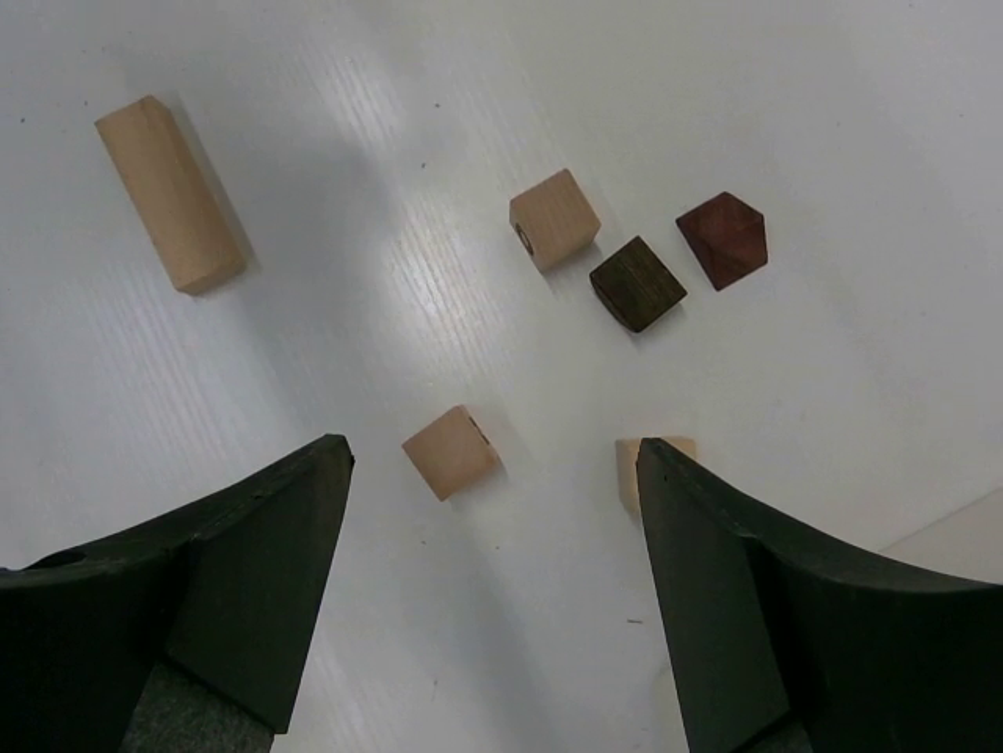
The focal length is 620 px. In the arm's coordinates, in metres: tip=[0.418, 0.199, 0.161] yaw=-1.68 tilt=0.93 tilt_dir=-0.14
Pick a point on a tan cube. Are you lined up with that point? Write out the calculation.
Tan cube: at (450, 449)
Spot straight below the gripper: (495, 430)
Gap right in the image ≈ -0.018 m
Gap up in the image ≈ -0.007 m
Image right, in the arm's axes = (cos(yaw), sin(yaw)) = (cos(-1.68), sin(-1.68)) = (-0.109, -0.994)
Image up, in the arm's axes = (-sin(yaw), cos(yaw)) = (0.994, -0.109)
Move = gap right · image right + gap up · image up = -0.018 · (-0.109, -0.994) + (-0.007) · (0.994, -0.109) = (-0.005, 0.019) m
Target = tip + move = (0.418, 0.199) + (-0.005, 0.019) = (0.413, 0.218) m
Length of the move = √((-0.005)² + 0.019²) = 0.01965 m
Lined up (within 0.02 m)? 0.01965 < 0.02, so yes
